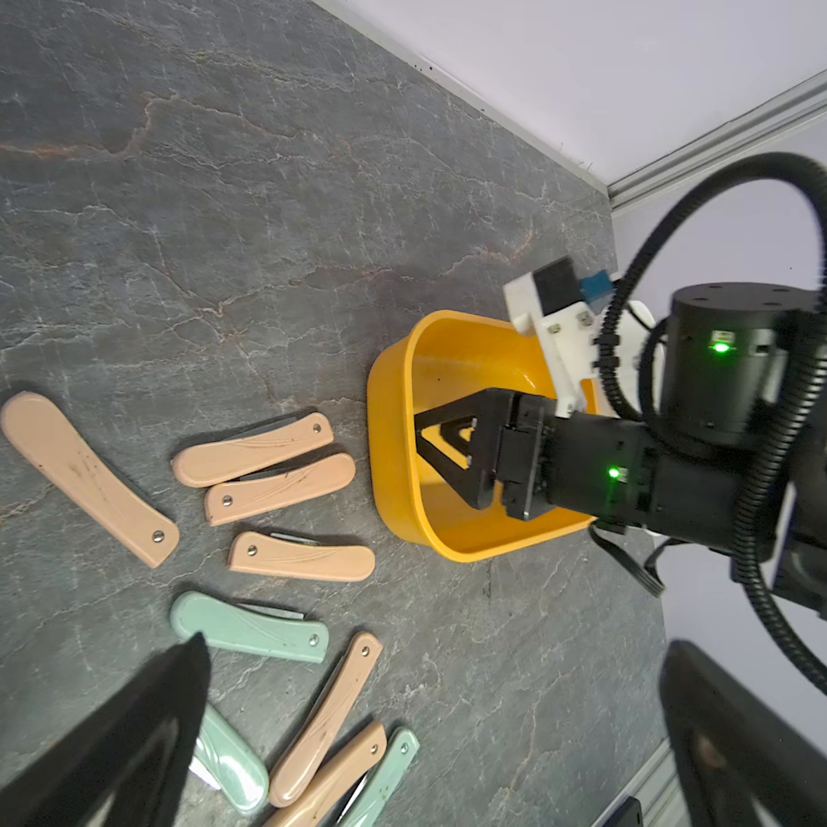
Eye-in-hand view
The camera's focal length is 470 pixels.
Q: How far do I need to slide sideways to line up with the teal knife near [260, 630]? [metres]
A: 0.093 metres left.
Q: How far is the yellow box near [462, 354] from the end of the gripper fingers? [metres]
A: ~0.336 metres.
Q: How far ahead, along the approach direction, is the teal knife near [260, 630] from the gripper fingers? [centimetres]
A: ~12.4 centimetres.
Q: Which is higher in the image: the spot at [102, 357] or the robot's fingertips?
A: The spot at [102, 357].
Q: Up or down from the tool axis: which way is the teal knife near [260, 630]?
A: Down.
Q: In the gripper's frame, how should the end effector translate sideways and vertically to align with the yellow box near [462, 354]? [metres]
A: 0.039 metres right, 0.060 metres down.
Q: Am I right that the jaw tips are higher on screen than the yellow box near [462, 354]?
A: No.
